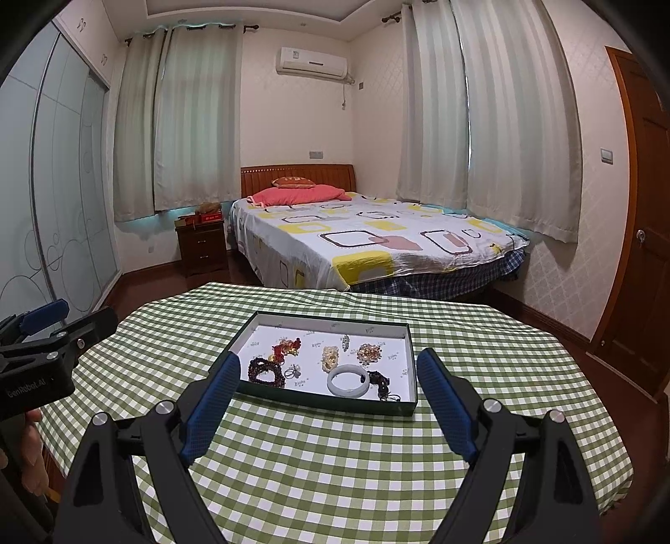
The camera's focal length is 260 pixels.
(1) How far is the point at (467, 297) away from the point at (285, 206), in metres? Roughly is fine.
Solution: 1.63
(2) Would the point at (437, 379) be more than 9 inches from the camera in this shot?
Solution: no
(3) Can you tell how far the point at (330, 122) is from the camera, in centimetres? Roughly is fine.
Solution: 262
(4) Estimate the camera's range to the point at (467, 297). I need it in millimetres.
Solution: 1171
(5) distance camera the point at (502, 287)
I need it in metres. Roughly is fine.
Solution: 1.56
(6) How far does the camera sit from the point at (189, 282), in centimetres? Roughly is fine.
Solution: 204
